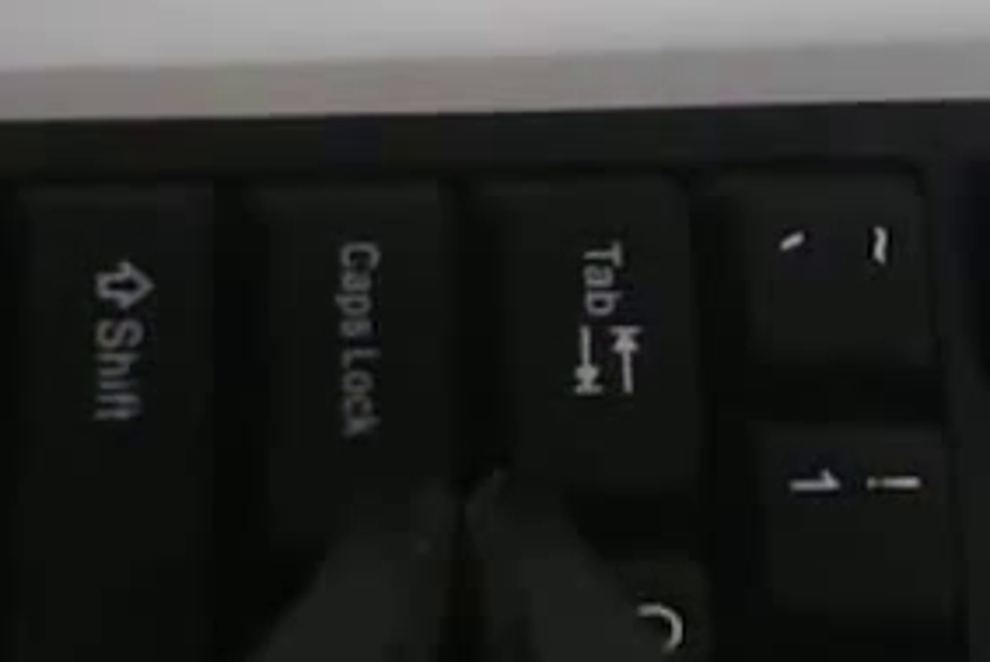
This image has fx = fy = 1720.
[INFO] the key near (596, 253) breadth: 1.5 centimeters
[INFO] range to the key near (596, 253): 13.7 centimeters
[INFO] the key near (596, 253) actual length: 2.5 centimeters
